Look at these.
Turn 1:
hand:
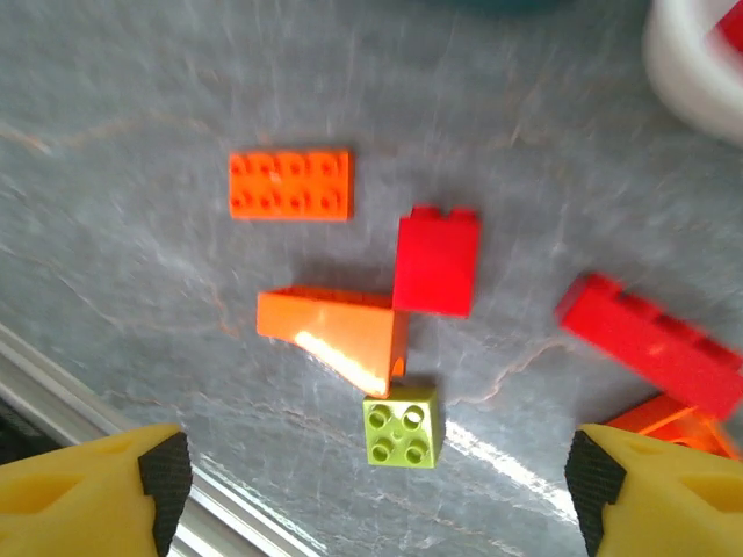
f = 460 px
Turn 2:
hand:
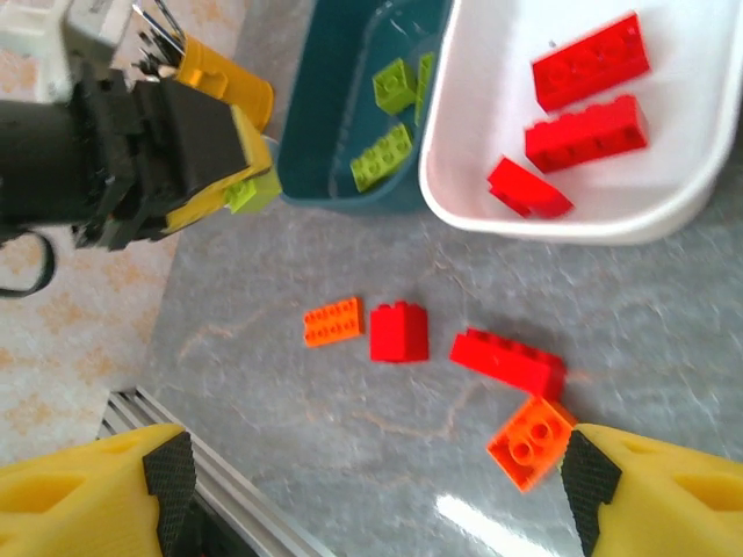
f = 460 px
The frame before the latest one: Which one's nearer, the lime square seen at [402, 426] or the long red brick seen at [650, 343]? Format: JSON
{"answer": "long red brick"}
